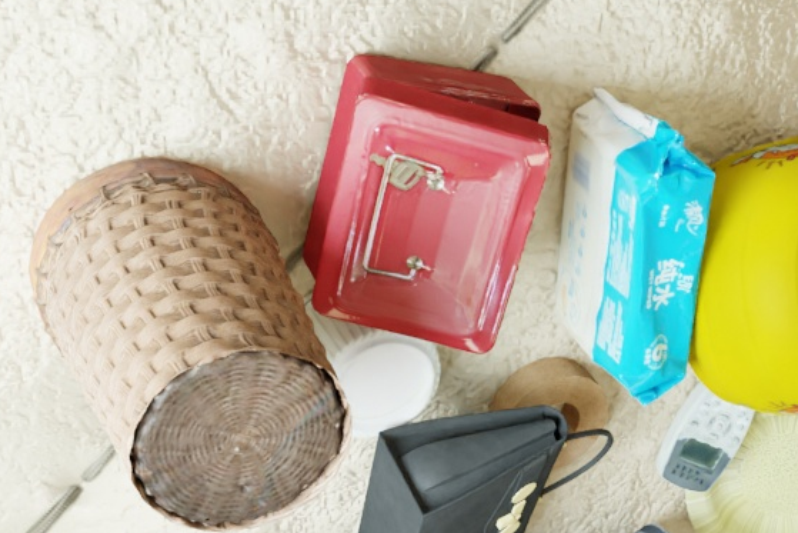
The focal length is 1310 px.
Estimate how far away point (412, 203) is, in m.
0.781
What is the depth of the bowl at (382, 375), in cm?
91.4
